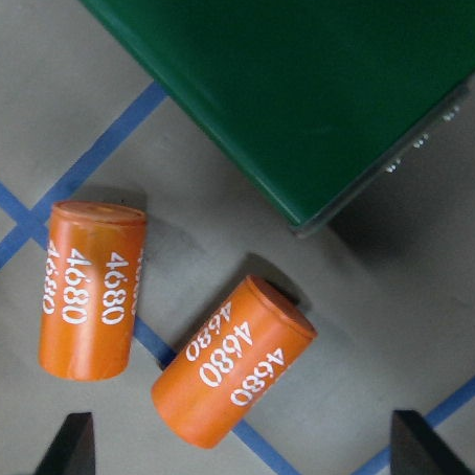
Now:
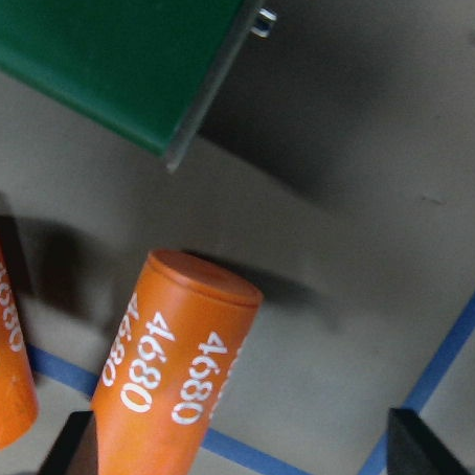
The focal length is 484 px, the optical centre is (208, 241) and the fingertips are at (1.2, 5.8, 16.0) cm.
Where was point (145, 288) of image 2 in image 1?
[240, 301]
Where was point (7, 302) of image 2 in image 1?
[138, 279]
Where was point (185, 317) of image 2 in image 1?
[264, 331]
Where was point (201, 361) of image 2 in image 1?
[264, 365]
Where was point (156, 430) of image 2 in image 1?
[216, 402]
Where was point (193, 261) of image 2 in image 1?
[273, 291]
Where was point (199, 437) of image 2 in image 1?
[239, 418]
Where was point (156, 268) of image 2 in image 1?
[251, 289]
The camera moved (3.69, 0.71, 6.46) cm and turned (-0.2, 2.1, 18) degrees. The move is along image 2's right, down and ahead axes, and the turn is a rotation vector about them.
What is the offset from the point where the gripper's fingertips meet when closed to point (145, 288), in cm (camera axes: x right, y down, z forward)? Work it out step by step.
Match in image 1: (240, 301)
Lens distortion: small
Corrected for the turn = (240, 301) rotated by (0.2, -2.1, -18) degrees = (239, 289)
Shift in x = 239 - 145 = 94 px
Pixels from centre = 239 - 208 = 31 px
Depth = (focal length × move right - pixels from centre × move ahead) / shift = (484 × 3.69 - 31 × 6.46) / 94 = (1785.96 - 200.26) / 94 = 1585.7 / 94 = 16.9 cm
Right of the camera = (x - centre x) × depth / focal length = (145 - 208) × 16.9 / 484 = -2.2 cm
Down from the camera = (y - centre y) × depth / focal length = (288 - 241) × 16.9 / 484 = 1.6 cm
Offset = (right, down, depth) - fingertips = (-2.2, 1.6, 16.9) - (1.2, 5.8, 16.0) = (-3.4, -4.2, 0.9) cm
Between the fingers? no
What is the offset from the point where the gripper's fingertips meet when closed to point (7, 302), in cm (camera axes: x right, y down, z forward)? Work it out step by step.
Match in image 1: (138, 279)
Lens distortion: small
Corrected for the turn = (138, 279) rotated by (0.2, -2.1, -18) degrees = (135, 300)
Shift in x = 135 - 7 = 128 px
Pixels from centre = 135 - 208 = -73 px
Depth = (focal length × move right - pixels from centre × move ahead) / shift = (484 × 3.69 - (-73) × 6.46) / 128 = (1785.96 - (-471.58)) / 128 = 2257.54 / 128 = 17.6 cm
Right of the camera = (x - centre x) × depth / focal length = (7 - 208) × 17.6 / 484 = -7.3 cm
Down from the camera = (y - centre y) × depth / focal length = (302 - 241) × 17.6 / 484 = 2.2 cm
Offset = (right, down, depth) - fingertips = (-7.3, 2.2, 17.6) - (1.2, 5.8, 16.0) = (-8.5, -3.6, 1.6) cm
Between the fingers? no
